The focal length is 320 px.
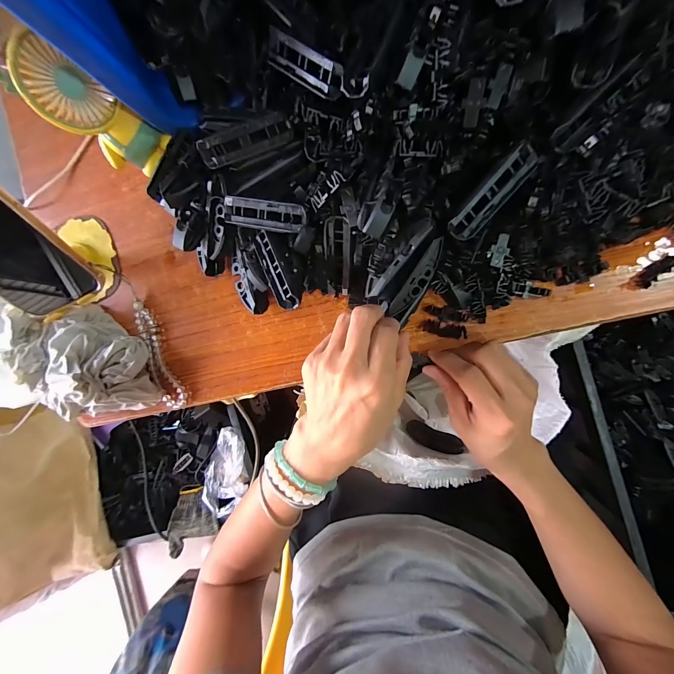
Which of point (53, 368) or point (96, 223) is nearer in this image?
point (53, 368)

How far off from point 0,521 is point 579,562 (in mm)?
950

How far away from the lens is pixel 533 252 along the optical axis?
0.796 feet

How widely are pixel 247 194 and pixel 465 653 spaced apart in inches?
14.37

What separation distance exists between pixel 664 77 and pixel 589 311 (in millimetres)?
159

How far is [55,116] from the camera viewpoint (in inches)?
9.98

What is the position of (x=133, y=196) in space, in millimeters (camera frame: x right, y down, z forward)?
(-210, -145, 325)

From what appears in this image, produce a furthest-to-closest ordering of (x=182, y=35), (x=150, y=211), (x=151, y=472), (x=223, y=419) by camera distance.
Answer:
1. (x=151, y=472)
2. (x=223, y=419)
3. (x=150, y=211)
4. (x=182, y=35)

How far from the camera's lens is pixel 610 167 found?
21.8 centimetres

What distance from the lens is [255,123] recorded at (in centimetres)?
23.5

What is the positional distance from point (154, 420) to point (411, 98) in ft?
2.478

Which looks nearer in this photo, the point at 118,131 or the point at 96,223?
the point at 118,131

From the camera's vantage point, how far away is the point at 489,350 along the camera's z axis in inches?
9.55

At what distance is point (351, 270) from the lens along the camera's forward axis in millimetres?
258

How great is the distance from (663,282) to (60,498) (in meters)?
1.056

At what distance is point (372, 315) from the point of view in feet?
0.722

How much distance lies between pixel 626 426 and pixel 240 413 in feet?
2.641

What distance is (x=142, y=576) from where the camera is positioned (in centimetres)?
105.1

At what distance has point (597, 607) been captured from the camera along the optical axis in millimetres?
272

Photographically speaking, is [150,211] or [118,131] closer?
[118,131]

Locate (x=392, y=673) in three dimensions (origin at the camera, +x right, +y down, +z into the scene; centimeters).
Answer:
(3.4, 20.7, 19.5)

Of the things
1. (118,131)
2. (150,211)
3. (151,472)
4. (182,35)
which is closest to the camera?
(182,35)

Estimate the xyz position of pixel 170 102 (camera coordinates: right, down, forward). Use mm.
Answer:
(-146, -205, 275)
